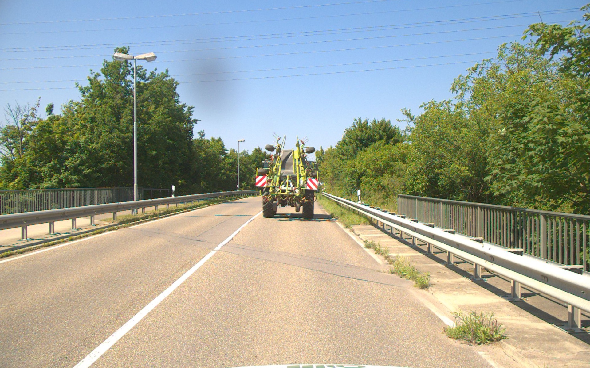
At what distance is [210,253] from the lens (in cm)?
1081

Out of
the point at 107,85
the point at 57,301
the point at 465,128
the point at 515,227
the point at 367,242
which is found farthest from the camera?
the point at 107,85

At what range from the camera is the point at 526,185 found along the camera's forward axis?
8185 millimetres

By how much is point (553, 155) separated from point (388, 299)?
11.9 feet

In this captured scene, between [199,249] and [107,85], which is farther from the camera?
[107,85]

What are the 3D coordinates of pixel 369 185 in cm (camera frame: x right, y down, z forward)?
(448, 25, 3212)

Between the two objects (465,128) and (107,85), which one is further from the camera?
(107,85)

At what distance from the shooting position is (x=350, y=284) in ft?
25.0

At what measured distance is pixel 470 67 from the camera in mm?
19340

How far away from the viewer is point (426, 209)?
14.1 metres

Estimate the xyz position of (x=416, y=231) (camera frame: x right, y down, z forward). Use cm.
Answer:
(244, 101, 1041)

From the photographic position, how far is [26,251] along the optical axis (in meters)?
10.3

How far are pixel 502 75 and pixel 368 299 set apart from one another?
51.3 feet

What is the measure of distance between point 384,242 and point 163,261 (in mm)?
5551

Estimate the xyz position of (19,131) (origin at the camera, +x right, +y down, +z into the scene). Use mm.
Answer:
(-18687, -3160, 33046)

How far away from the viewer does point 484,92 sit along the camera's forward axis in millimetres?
17892

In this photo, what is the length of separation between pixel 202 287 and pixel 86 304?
5.38 ft

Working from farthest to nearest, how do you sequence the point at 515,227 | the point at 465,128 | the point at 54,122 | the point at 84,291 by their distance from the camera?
the point at 54,122 > the point at 465,128 > the point at 515,227 > the point at 84,291

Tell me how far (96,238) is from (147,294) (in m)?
7.11

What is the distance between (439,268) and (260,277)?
10.2 feet

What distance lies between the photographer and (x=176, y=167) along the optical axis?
5103 cm

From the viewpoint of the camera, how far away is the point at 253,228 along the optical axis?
16.8 meters

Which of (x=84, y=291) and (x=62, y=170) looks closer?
(x=84, y=291)
